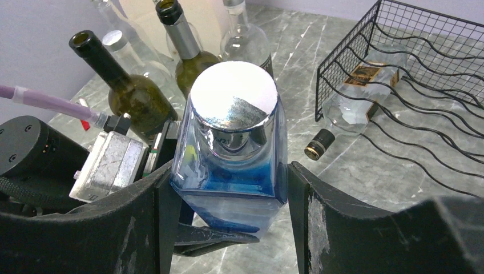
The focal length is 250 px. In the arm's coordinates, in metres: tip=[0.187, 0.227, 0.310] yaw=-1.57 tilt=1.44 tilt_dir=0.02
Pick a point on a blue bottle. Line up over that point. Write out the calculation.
Blue bottle: at (229, 175)
Going straight down, the gripper lands at: (236, 166)
Gap right in the image ≈ 0.003 m
Gap up in the image ≈ -0.018 m
Image right, in the arm's axes = (cos(yaw), sin(yaw)) = (cos(-1.57), sin(-1.57)) = (0.001, -1.000)
Image up, in the arm's axes = (-sin(yaw), cos(yaw)) = (1.000, 0.001)
Move = gap right × image right + gap up × image up = 0.003 × (0.001, -1.000) + (-0.018) × (1.000, 0.001) = (-0.018, -0.003) m
Target = tip + move = (0.187, 0.227) + (-0.018, -0.003) = (0.169, 0.224) m
Distance to move = √((-0.018)² + (-0.003)²) = 0.018 m
Lined up already (within 0.02 m)? 0.018 < 0.02, so yes
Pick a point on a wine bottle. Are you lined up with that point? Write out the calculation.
Wine bottle: at (136, 99)
Going straight down, the gripper lands at: (236, 166)
Gap right in the image ≈ -0.166 m
Gap up in the image ≈ 0.159 m
Image right, in the arm's axes = (cos(yaw), sin(yaw)) = (cos(-1.57), sin(-1.57)) = (0.001, -1.000)
Image up, in the arm's axes = (-sin(yaw), cos(yaw)) = (1.000, 0.001)
Move = gap right × image right + gap up × image up = -0.166 × (0.001, -1.000) + 0.159 × (1.000, 0.001) = (0.159, 0.166) m
Target = tip + move = (0.187, 0.227) + (0.159, 0.166) = (0.346, 0.393) m
Distance to move = √(0.159² + 0.166²) = 0.230 m
Lined up (within 0.02 m)? 0.230 ≥ 0.02, so no
